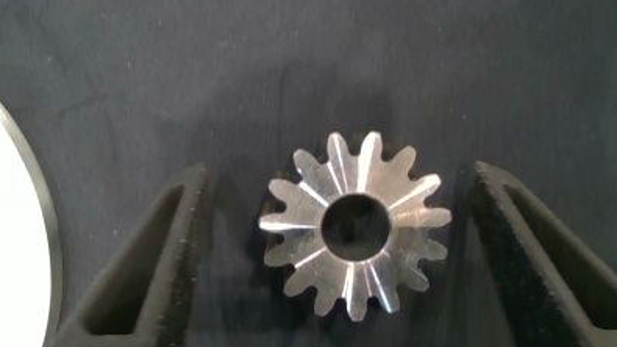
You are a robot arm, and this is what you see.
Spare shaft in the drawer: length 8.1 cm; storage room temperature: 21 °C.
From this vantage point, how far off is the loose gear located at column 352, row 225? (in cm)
12.3 centimeters
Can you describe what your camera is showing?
A silvery metal gear with a round hole in its middle sits on a dark surface between two dark gripper fingers, with part of a white rounded object at the left edge.
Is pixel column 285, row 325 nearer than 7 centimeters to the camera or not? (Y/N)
N
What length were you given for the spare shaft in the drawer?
8.1 cm
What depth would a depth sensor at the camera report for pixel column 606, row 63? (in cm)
13.5 centimeters
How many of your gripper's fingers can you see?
two
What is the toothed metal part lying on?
a dark surface
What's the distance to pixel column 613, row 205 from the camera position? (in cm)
13.8 centimeters
